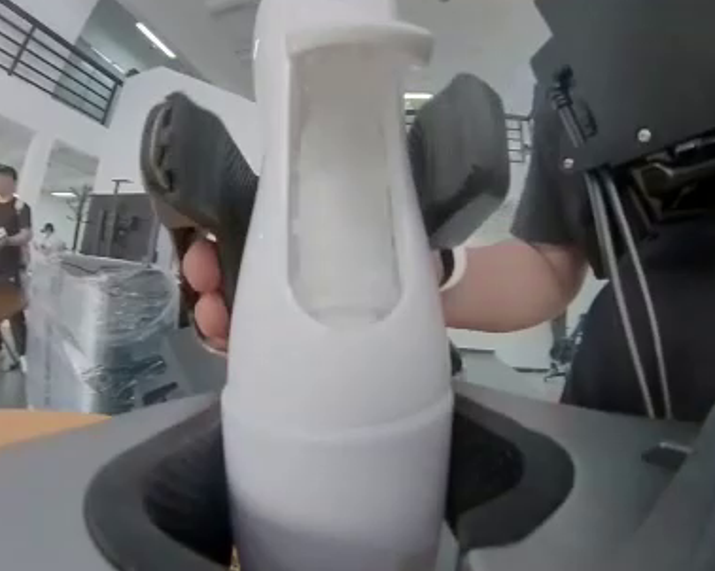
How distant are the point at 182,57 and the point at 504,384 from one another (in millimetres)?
10275

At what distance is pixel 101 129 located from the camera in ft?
11.713

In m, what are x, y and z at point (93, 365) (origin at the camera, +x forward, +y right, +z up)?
(1.146, -1.361, -0.480)

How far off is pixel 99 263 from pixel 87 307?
0.992 feet

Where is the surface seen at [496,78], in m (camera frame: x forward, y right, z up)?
(6.617, 4.233, 5.862)

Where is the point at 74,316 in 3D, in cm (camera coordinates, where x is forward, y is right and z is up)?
(113.2, -150.2, -23.0)

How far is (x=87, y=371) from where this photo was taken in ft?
3.709

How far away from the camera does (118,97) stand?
3840 millimetres

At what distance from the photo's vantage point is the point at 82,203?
300.5 cm

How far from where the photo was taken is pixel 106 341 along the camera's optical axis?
119.9 centimetres

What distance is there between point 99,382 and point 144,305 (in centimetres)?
50.5

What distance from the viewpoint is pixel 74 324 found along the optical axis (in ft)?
3.709

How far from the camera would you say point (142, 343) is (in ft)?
4.567

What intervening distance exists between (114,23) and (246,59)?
4048 millimetres

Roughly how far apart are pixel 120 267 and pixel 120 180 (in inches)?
111.12

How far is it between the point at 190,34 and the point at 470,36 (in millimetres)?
7197

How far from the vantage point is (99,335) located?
1173 millimetres

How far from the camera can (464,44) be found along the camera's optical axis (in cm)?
568.3
